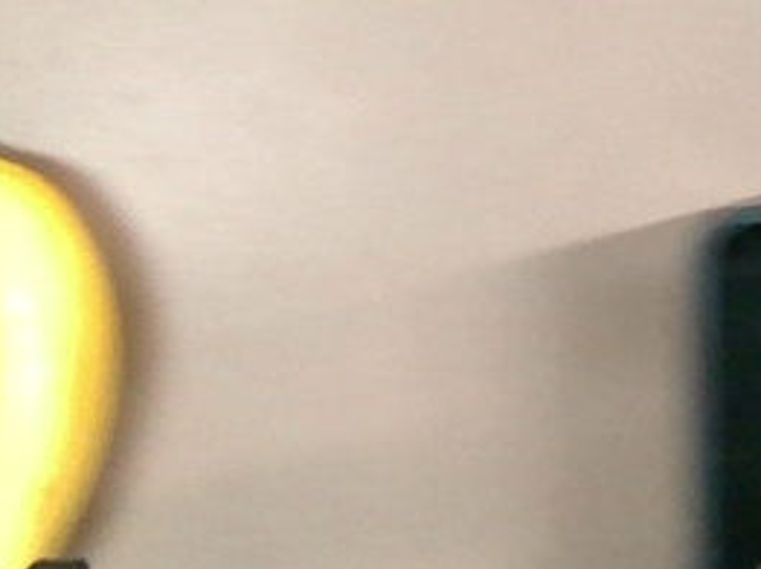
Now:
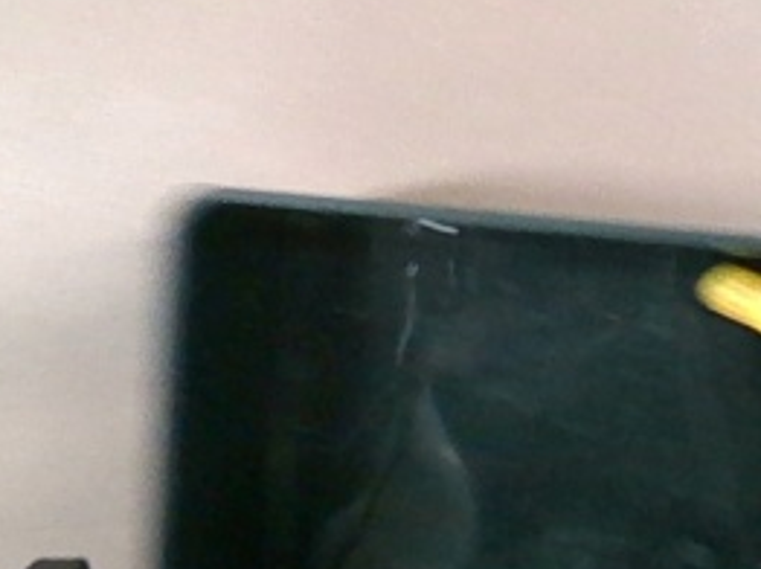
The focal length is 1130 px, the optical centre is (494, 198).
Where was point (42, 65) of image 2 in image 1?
[393, 74]
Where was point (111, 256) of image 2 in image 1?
[495, 286]
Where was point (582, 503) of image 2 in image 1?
out of view
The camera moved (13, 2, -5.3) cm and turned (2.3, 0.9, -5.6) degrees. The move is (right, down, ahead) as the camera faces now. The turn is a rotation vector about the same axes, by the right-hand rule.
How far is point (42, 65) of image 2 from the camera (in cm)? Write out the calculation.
Same point in image 1: (393, 74)
Lens distortion: small
Without the rotation = (393, 74) rotated by (-2.3, -0.9, 5.6) degrees = (386, 109)
Disparity in x = 386 - 42 = 344 px
Pixels from centre = 386 - 494 = -108 px
Depth = (focal length · move right - pixels from centre · move ahead) / disparity = (1130 · 13 - (-108) · (-5.3)) / 344 = (14690 - 572.4) / 344 = 14117.6 / 344 = 41.0 cm
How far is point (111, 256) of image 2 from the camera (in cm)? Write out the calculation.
Same point in image 1: (495, 286)
Lens distortion: small
Without the rotation = (495, 286) rotated by (-2.3, -0.9, 5.6) degrees = (466, 331)
Disparity in x = 466 - 111 = 355 px
Pixels from centre = 466 - 494 = -28 px
Depth = (focal length · move right - pixels from centre · move ahead) / disparity = (1130 · 13 - (-28) · (-5.3)) / 355 = (14690 - 148.4) / 355 = 14541.6 / 355 = 41.0 cm
